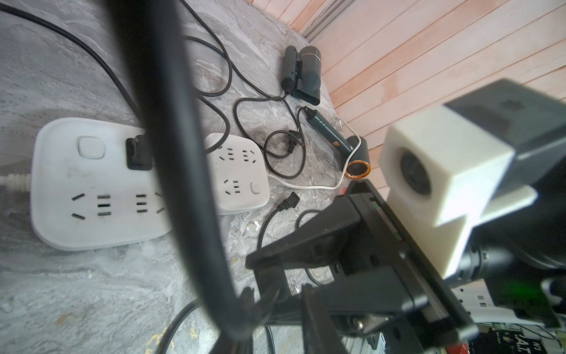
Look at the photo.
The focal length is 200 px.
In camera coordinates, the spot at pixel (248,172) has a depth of 0.268 m.
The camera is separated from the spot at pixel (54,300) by 0.141 m.
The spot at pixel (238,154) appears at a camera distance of 0.266 m.
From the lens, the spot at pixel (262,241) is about 0.292 m away.
